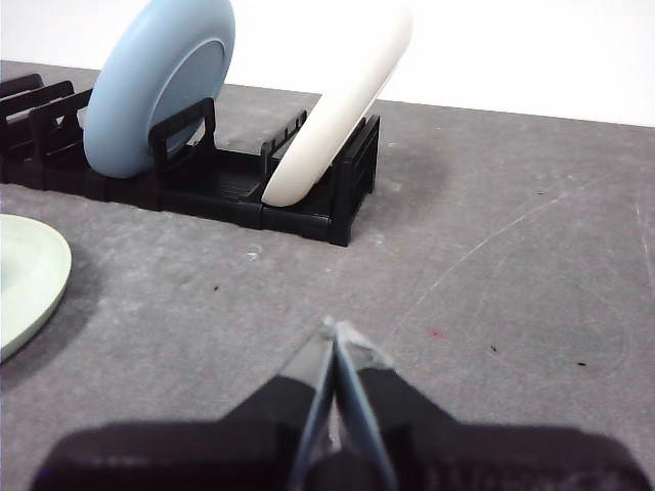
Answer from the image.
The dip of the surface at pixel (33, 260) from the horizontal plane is 32°.
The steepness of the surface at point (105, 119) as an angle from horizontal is 68°.
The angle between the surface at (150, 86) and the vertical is 23°.
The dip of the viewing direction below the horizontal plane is 34°.
